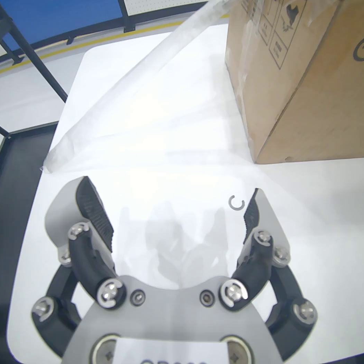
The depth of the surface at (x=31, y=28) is 1.580 metres.
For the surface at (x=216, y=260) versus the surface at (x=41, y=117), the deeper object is the surface at (x=41, y=117).
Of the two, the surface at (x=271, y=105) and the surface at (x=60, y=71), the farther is the surface at (x=60, y=71).
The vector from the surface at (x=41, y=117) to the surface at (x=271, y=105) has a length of 1.755 metres.
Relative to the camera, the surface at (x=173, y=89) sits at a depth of 0.293 metres.
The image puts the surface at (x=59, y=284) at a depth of 0.067 metres.
